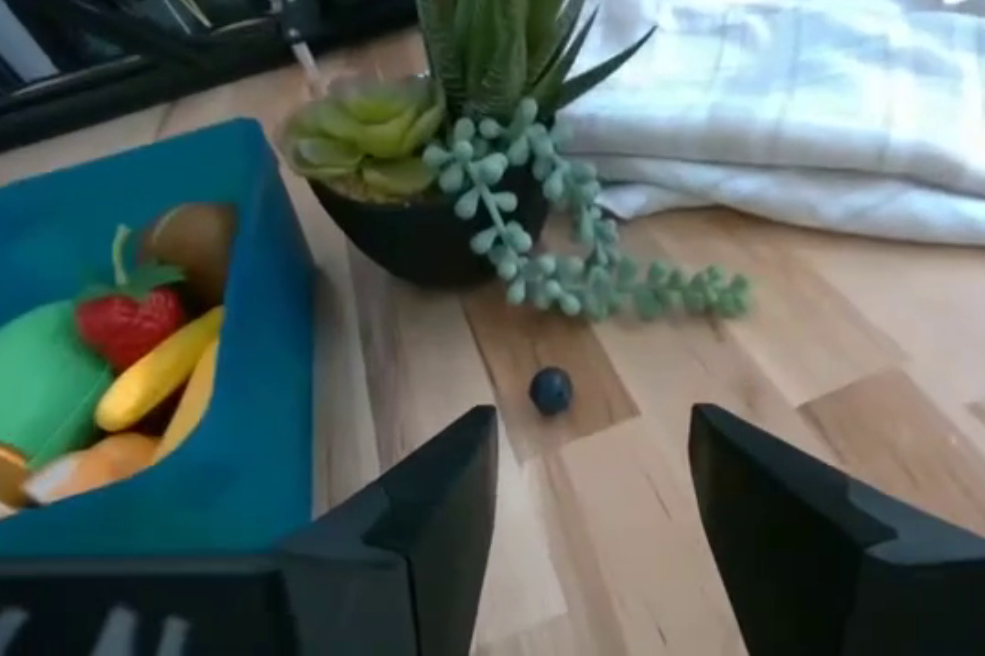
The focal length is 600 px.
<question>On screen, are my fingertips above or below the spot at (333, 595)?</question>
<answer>The fingertips appear above the spot at (333, 595) in the camera image.</answer>
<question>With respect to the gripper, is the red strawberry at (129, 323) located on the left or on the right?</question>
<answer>The red strawberry at (129, 323) is positioned to the gripper's left.</answer>
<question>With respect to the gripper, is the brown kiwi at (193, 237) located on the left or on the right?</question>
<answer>The brown kiwi at (193, 237) is positioned to the gripper's left.</answer>
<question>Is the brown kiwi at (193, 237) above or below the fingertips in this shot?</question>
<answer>In the shot, the brown kiwi at (193, 237) is above the fingertips.</answer>
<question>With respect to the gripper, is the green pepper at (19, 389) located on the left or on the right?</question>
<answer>The green pepper at (19, 389) is positioned to the gripper's left.</answer>
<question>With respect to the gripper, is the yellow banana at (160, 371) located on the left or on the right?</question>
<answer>The yellow banana at (160, 371) is positioned to the gripper's left.</answer>
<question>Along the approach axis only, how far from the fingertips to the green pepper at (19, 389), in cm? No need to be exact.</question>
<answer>Ignoring sideways offset, the green pepper at (19, 389) is ahead of the fingertips along the tool axis by 8 centimeters.</answer>
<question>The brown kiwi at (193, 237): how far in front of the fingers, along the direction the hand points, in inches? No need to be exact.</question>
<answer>Along where the gripper points, the separation between its tips and the brown kiwi at (193, 237) is 5 inches.</answer>
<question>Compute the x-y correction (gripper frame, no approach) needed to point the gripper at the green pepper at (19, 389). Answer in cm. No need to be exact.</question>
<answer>To center the green pepper at (19, 389) on the tool axis, the gripper moves 18 centimeters to the left and 3 centimeters down.</answer>
